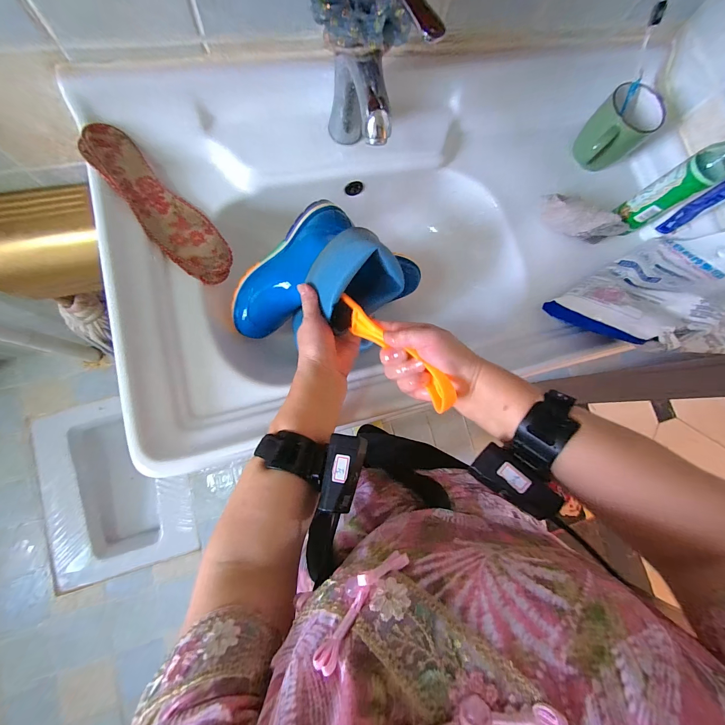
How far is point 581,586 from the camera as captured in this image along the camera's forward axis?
0.170 meters

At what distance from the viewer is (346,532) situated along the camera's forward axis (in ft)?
1.155

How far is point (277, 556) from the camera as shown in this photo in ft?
0.814

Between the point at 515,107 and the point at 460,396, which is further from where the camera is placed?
the point at 515,107

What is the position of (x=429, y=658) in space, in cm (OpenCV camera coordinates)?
(3.3, 14.6, 15.5)

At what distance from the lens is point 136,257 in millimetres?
385

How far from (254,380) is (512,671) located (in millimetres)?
400

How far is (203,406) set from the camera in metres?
0.401

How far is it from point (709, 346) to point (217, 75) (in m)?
0.709

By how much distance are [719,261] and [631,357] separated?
0.911 ft

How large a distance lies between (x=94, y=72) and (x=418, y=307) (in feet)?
1.686

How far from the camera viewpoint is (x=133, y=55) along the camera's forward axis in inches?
14.32

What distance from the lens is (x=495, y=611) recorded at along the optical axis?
6.59 inches

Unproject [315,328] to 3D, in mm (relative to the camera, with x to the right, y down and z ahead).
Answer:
(-52, -38, 348)

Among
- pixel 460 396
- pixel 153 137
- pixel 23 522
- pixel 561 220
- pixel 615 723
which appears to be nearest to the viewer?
pixel 615 723

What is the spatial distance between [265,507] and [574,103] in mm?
734

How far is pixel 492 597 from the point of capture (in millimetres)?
173

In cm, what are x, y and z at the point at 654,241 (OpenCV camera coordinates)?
(48.2, -20.1, 51.8)

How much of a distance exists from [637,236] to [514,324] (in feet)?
0.910

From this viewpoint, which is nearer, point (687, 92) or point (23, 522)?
point (687, 92)

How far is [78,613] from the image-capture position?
0.991 meters

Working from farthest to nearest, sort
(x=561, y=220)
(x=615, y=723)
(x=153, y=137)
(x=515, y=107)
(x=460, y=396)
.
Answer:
(x=515, y=107) → (x=561, y=220) → (x=153, y=137) → (x=460, y=396) → (x=615, y=723)

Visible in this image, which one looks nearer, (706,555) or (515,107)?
(706,555)
